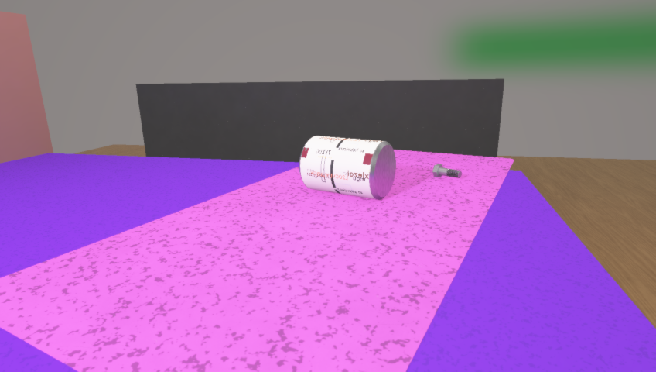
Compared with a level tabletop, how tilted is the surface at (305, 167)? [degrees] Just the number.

86

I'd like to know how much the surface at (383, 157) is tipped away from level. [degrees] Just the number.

90

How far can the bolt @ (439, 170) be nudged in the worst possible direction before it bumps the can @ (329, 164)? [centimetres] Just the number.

10.2

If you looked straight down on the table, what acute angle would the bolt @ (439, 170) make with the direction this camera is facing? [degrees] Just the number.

46

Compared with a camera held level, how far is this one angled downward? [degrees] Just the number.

16

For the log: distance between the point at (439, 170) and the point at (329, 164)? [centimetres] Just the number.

19.8

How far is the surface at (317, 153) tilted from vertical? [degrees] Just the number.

35

